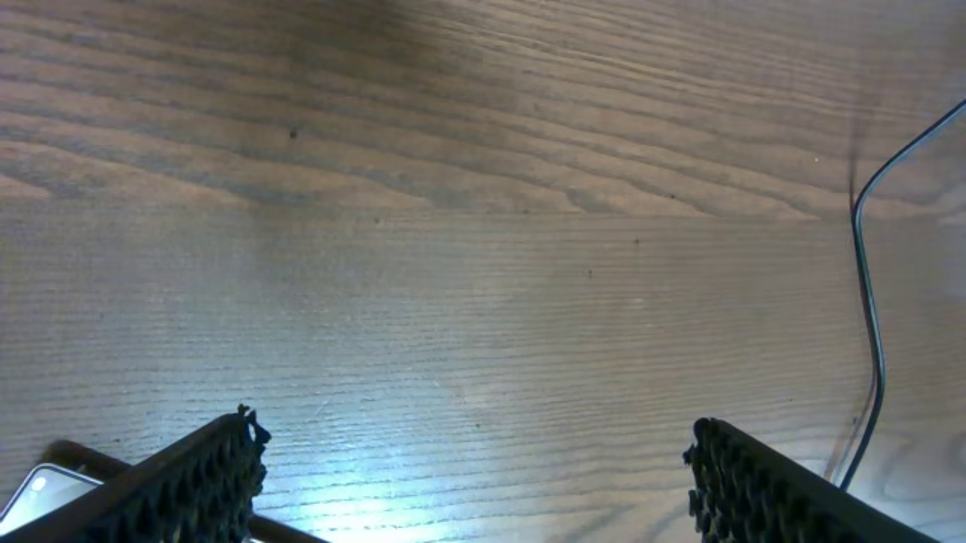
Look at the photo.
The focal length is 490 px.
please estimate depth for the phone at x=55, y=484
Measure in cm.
20.0
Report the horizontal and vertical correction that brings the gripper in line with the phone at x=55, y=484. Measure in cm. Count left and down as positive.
[17.7, 9.4]
